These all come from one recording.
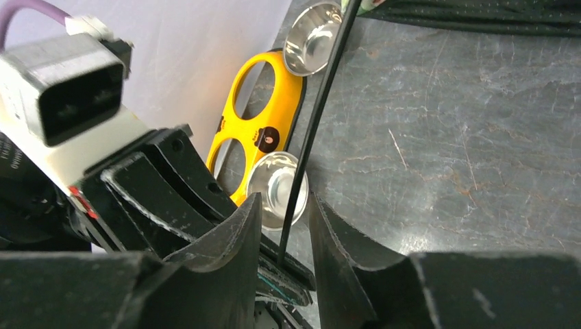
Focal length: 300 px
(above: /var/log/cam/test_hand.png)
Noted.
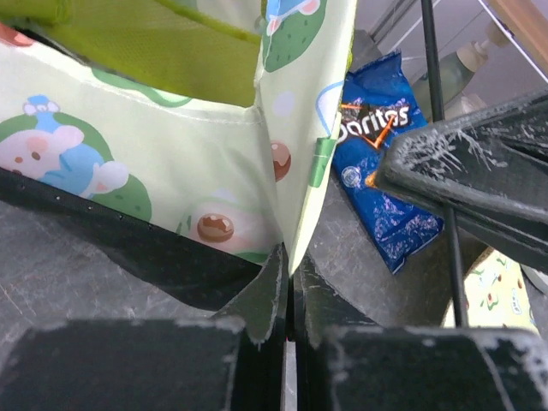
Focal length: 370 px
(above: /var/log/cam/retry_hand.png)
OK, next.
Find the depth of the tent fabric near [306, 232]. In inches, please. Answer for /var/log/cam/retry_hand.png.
4.8
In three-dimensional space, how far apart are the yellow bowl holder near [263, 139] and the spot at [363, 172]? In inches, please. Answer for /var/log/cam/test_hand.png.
7.9
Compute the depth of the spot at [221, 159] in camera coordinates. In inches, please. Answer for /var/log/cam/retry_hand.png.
5.7
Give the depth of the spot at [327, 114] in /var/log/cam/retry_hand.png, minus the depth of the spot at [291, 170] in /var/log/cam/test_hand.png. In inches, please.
-16.5
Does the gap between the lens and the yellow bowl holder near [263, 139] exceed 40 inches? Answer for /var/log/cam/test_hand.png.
no
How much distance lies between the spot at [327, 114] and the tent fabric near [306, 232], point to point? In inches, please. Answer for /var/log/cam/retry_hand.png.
1.5
